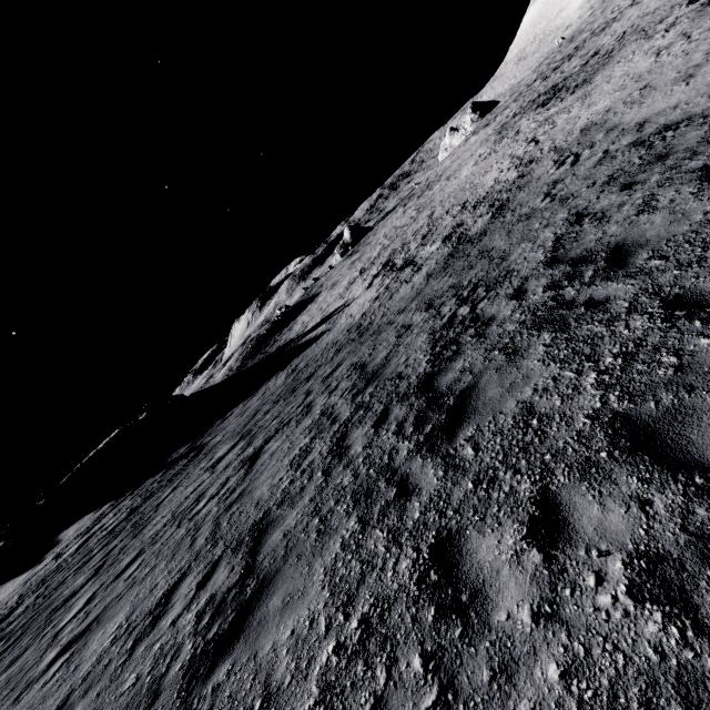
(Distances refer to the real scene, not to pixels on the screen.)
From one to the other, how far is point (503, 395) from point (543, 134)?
2421 centimetres

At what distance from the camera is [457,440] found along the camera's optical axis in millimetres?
4930

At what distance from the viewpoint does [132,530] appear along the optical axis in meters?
12.4

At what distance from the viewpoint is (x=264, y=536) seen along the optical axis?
20.2ft

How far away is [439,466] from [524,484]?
1252mm

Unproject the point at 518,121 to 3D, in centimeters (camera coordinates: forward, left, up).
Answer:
(3591, -1655, 2362)

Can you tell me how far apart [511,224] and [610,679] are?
13729mm

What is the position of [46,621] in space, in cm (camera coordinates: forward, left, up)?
(1000, 870, -752)

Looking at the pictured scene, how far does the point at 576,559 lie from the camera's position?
2748 millimetres

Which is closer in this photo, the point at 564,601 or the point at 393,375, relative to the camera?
the point at 564,601

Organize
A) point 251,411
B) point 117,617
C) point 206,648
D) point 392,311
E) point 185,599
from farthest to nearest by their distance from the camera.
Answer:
point 251,411
point 392,311
point 117,617
point 185,599
point 206,648

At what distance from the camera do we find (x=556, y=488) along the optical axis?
3359 mm

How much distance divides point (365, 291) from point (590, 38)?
161ft

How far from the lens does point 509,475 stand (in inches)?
151

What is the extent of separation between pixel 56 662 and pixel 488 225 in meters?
19.0

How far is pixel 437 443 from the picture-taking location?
5.19 meters

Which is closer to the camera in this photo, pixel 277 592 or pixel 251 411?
pixel 277 592

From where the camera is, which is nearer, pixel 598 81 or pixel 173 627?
pixel 173 627

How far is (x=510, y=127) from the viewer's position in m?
37.2

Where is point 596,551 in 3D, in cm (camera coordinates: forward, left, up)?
(269, -183, -149)

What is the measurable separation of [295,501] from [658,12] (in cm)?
3807

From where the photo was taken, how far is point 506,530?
3.33 metres

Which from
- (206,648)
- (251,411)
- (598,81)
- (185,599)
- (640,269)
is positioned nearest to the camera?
(206,648)
